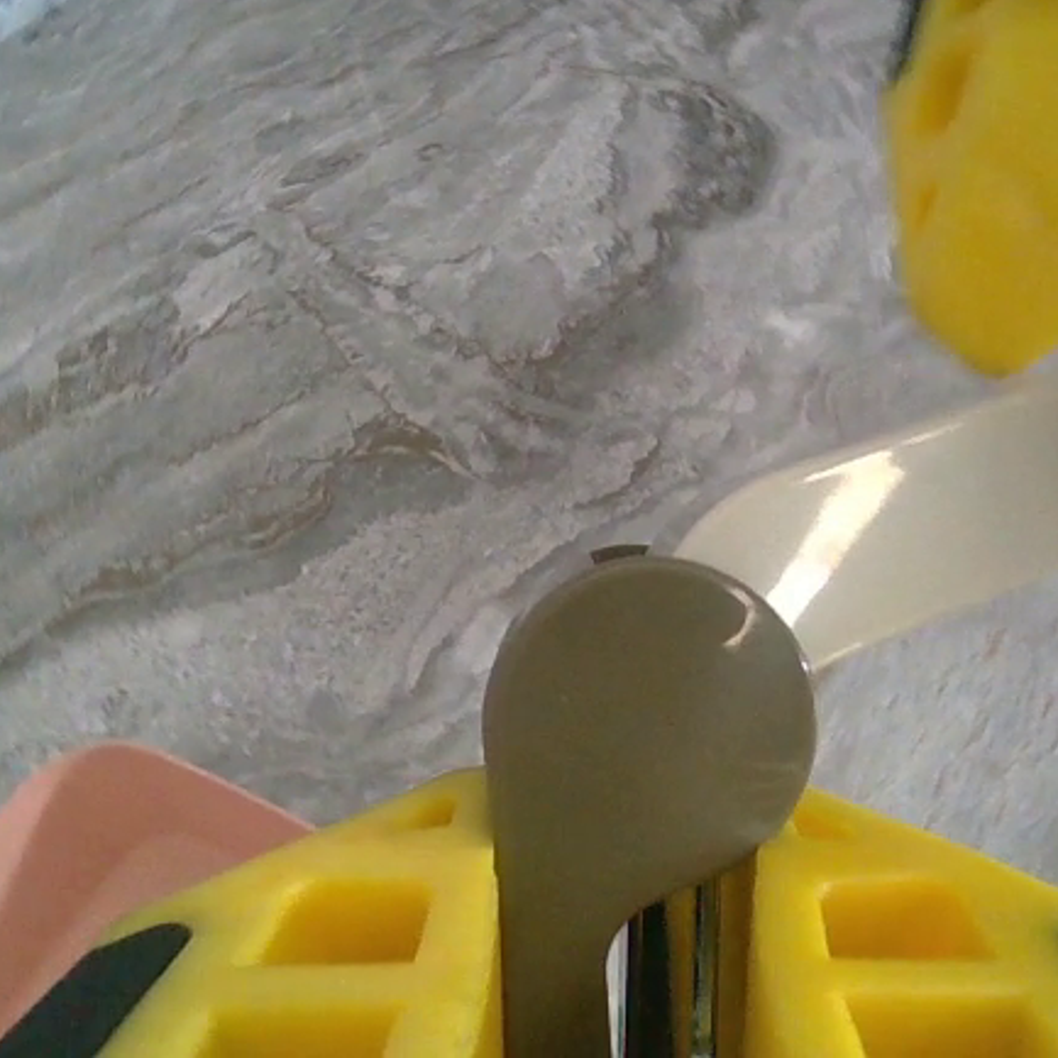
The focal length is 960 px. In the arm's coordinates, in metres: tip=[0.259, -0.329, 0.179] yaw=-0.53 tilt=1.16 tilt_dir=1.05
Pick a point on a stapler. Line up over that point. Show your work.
Stapler: at (648, 729)
Spot straight below the gripper: (624, 833)
Offset right in the image ≈ 0.003 m
Offset up in the image ≈ -0.002 m
Image right, in the arm's axes = (cos(yaw), sin(yaw)) = (cos(-0.53), sin(-0.53)) = (0.863, -0.506)
Image up, in the arm's axes = (-sin(yaw), cos(yaw)) = (0.506, 0.863)
Move = offset right * image right + offset up * image up = 0.003 * (0.863, -0.506) + (-0.002) * (0.506, 0.863) = (0.002, -0.003) m
Target = tip + move = (0.259, -0.329) + (0.002, -0.003) = (0.261, -0.332) m
Distance to move = sqrt(0.002^2 + (-0.003)^2) = 0.004 m
Lined up to begin with (within 0.02 m)? 0.004 < 0.02, so yes
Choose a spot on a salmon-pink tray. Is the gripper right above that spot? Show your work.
Salmon-pink tray: at (64, 866)
Spot straight below the gripper: (624, 833)
Offset right in the image ≈ -0.141 m
Offset up in the image ≈ 0.043 m, after correcting for the viewing angle (in raw pixels, the point is below the landing spot)
Image right, in the arm's axes = (cos(yaw), sin(yaw)) = (cos(-0.53), sin(-0.53)) = (0.863, -0.506)
Image up, in the arm's axes = (-sin(yaw), cos(yaw)) = (0.506, 0.863)
Move = offset right * image right + offset up * image up = -0.141 * (0.863, -0.506) + 0.043 * (0.506, 0.863) = (-0.100, 0.108) m
Target = tip + move = (0.259, -0.329) + (-0.100, 0.108) = (0.159, -0.221) m
Distance to move = sqrt((-0.100)^2 + 0.108^2) = 0.147 m
Lined up (within 0.02 m)? 0.147 >= 0.02, so no
